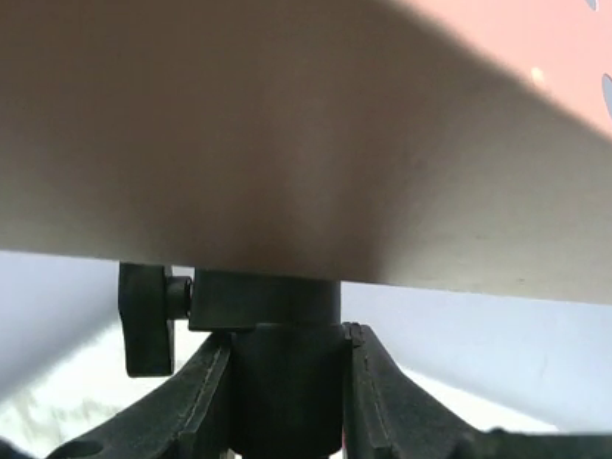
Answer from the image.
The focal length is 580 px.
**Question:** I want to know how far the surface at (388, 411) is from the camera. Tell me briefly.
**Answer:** In camera coordinates, the surface at (388, 411) has a depth of 0.087 metres.

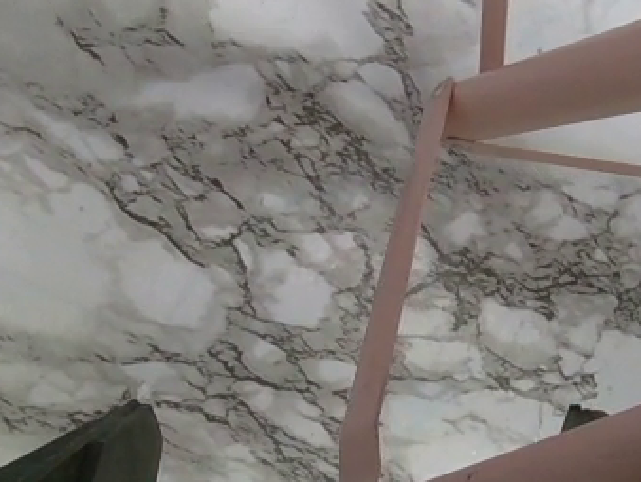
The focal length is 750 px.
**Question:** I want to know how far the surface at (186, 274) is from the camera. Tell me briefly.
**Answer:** In camera coordinates, the surface at (186, 274) has a depth of 0.249 metres.

